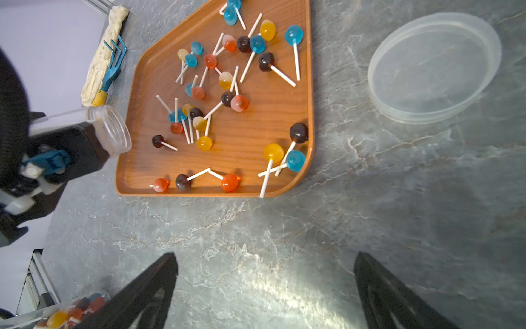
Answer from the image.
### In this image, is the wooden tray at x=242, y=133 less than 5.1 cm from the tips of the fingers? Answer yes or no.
No.

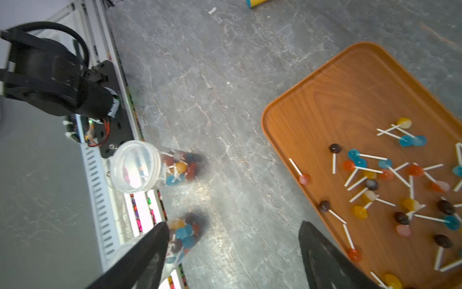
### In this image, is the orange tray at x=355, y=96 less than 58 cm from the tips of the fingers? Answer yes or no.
Yes.

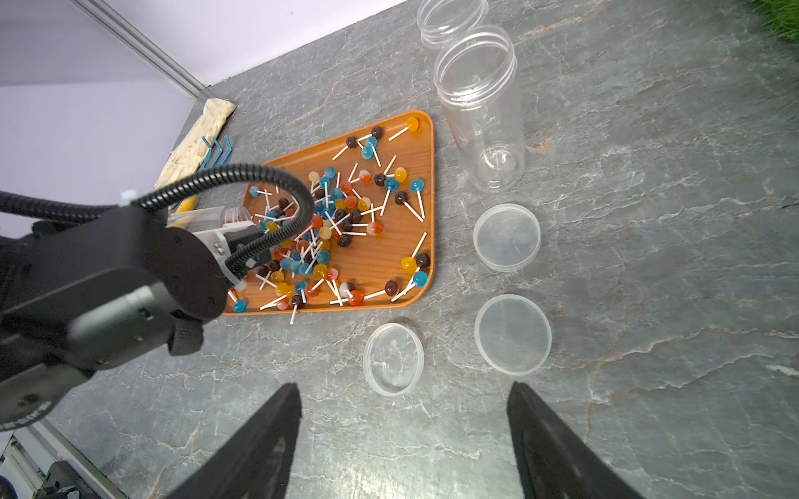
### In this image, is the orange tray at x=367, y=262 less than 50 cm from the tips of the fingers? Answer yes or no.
Yes.

